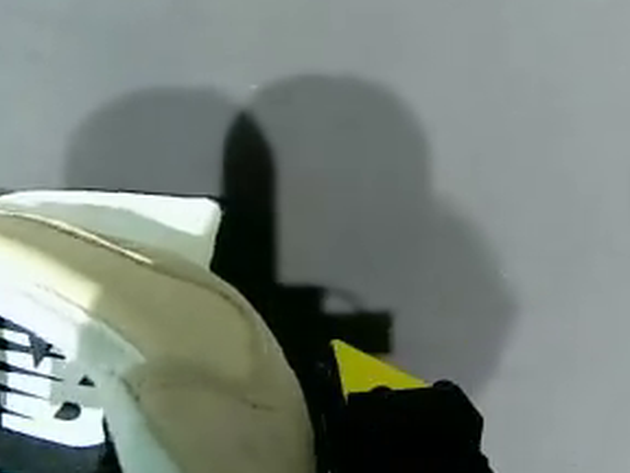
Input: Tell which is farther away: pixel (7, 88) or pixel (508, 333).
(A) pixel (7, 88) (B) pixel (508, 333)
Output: (B)
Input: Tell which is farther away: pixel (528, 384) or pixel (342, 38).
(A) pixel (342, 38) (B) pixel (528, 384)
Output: (B)
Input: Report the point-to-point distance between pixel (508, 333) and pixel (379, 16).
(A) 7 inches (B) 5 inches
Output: (B)
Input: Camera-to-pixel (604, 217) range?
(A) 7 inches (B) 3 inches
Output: (A)
